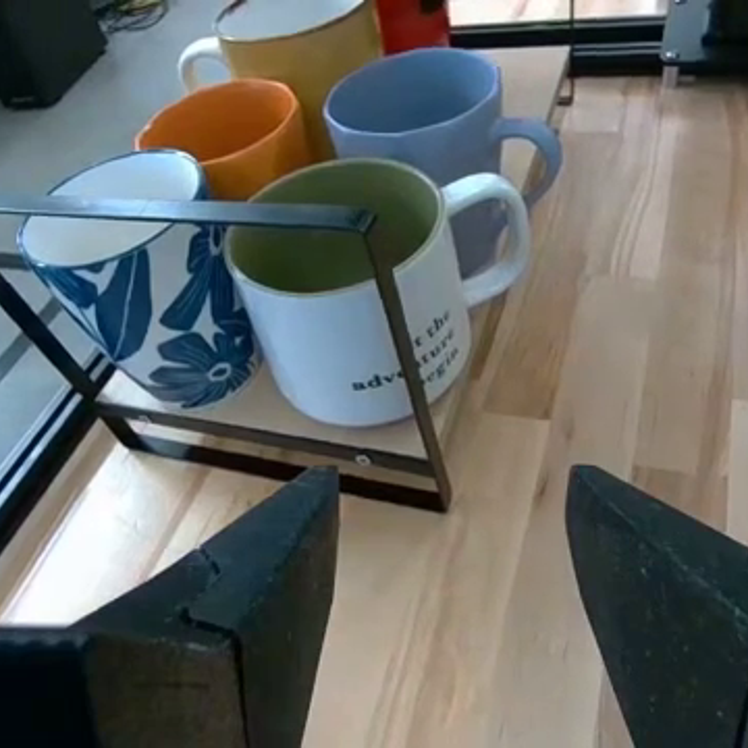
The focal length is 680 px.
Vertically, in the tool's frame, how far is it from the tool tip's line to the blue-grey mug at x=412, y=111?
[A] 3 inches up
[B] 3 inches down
A
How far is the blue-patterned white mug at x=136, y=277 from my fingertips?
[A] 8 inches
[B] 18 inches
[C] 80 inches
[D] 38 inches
A
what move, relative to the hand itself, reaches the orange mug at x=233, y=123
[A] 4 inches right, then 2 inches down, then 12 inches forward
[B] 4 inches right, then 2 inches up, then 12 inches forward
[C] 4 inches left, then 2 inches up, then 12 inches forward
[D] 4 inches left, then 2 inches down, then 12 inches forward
C
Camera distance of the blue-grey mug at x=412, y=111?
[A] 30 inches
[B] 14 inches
B
